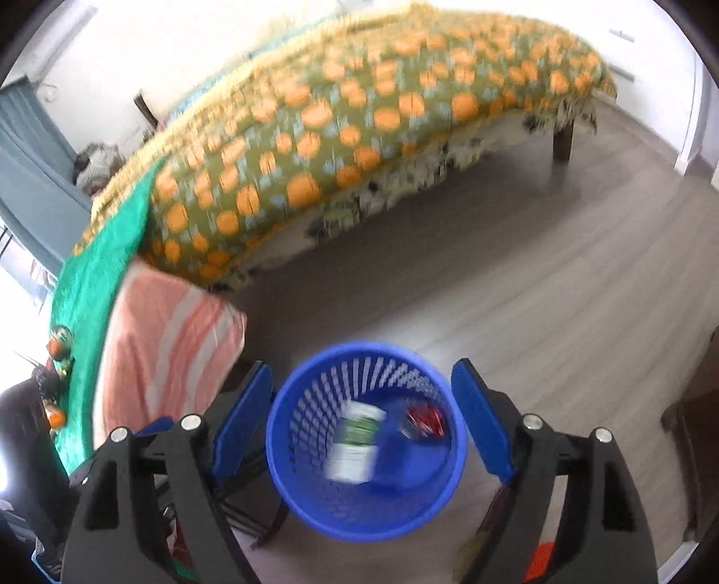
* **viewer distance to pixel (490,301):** 57.6 cm
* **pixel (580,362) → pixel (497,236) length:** 37.7 cm
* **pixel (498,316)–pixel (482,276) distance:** 10.6 cm
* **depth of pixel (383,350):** 33.5 cm
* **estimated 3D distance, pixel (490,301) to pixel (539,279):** 14.1 cm
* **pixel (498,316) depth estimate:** 55.3 cm
